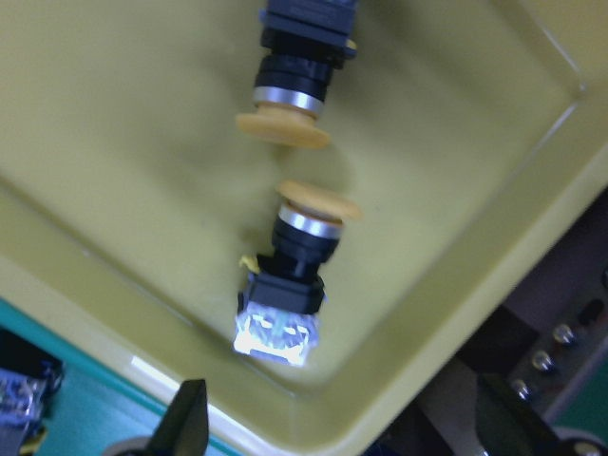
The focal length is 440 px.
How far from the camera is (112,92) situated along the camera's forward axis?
18.4 cm

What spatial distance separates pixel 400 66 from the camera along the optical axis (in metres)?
0.200

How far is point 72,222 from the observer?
19.0 centimetres

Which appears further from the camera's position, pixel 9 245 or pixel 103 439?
pixel 103 439

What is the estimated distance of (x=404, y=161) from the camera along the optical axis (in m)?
0.208

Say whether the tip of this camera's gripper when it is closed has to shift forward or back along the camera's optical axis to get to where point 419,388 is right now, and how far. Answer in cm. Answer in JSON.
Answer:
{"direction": "forward", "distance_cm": 4.3}

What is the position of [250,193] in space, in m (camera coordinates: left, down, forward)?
(0.027, -0.015, 0.200)

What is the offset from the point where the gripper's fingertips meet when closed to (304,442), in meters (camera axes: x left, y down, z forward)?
(0.013, 0.040, 0.042)

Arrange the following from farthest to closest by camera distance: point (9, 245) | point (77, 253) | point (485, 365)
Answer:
point (485, 365) > point (77, 253) > point (9, 245)

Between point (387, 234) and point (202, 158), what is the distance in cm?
9.4

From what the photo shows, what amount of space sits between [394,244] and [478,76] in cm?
8.8

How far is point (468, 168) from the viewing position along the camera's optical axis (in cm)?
21.3

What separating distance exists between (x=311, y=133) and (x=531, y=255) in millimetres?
115

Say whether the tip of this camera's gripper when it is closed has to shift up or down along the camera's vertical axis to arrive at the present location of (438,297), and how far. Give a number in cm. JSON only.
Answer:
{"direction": "up", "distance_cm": 2.6}

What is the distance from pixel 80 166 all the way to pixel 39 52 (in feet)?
0.156

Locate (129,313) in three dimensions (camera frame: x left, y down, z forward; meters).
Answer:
(0.076, 0.038, 0.186)

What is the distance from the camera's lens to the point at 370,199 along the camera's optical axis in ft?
0.687

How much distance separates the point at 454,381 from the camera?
22.0cm

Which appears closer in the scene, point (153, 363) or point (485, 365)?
point (153, 363)

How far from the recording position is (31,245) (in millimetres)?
174

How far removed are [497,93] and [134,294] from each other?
19.2 cm

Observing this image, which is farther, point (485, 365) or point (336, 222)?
point (485, 365)

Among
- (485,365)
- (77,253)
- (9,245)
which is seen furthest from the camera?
(485,365)

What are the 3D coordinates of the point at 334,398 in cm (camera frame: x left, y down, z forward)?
(-1.3, 8.5, 21.6)

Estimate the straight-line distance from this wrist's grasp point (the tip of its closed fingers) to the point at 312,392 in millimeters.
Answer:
67

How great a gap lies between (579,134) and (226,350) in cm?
19.6

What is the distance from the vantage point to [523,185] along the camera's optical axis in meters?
0.211
